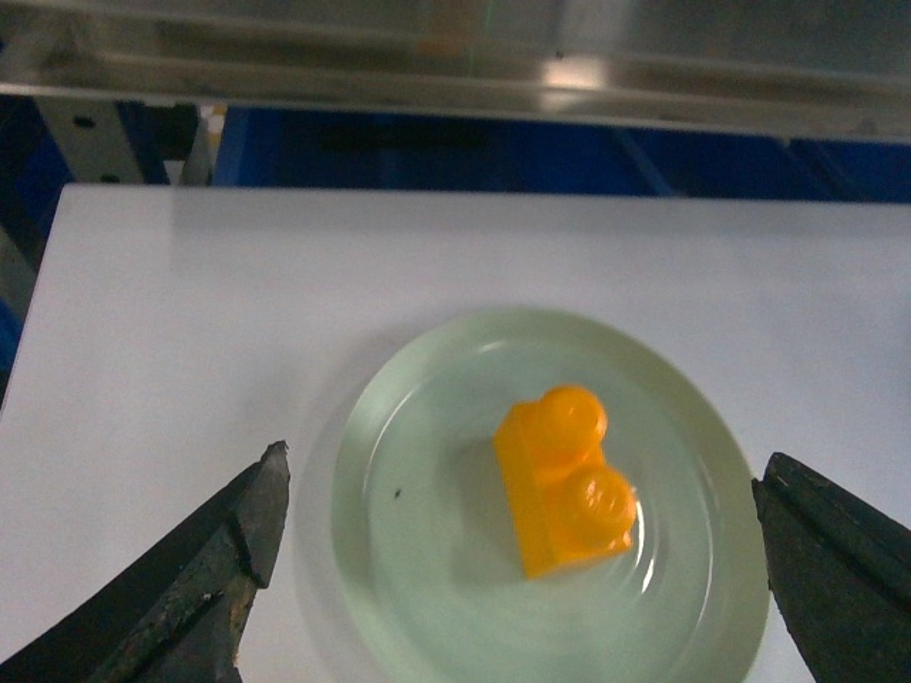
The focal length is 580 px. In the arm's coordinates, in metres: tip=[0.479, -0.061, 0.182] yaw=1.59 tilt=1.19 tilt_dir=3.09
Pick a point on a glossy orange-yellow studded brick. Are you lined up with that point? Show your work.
Glossy orange-yellow studded brick: pixel (567, 478)
Where the gripper would land if lowered straight down: (440, 640)
Gap right in the image ≈ 0.041 m
Gap up in the image ≈ 0.045 m
Image right, in the arm's axes = (cos(yaw), sin(yaw)) = (cos(1.59), sin(1.59)) = (-0.019, 1.000)
Image up, in the arm's axes = (-sin(yaw), cos(yaw)) = (-1.000, -0.019)
Move = gap right × image right + gap up × image up = 0.041 × (-0.019, 1.000) + 0.045 × (-1.000, -0.019) = (-0.046, 0.040) m
New position = tip + move = (0.479, -0.061) + (-0.046, 0.040) = (0.433, -0.021) m
Distance to move = √((-0.046)² + 0.040²) = 0.061 m
Lined up (within 0.02 m)? 0.061 ≥ 0.02, so no
